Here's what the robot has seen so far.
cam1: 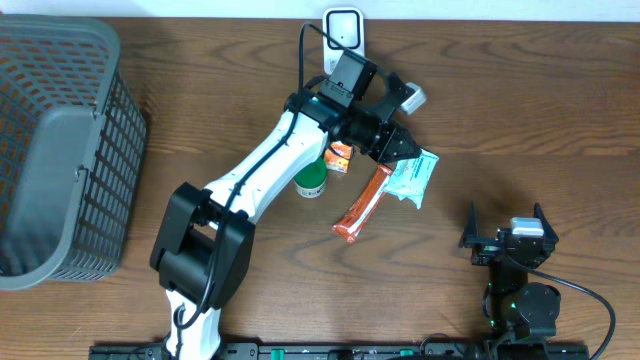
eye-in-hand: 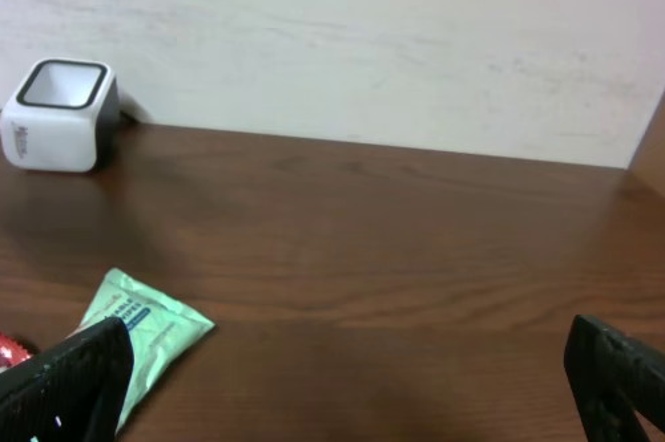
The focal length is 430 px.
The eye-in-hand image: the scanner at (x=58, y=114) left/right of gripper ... Left.
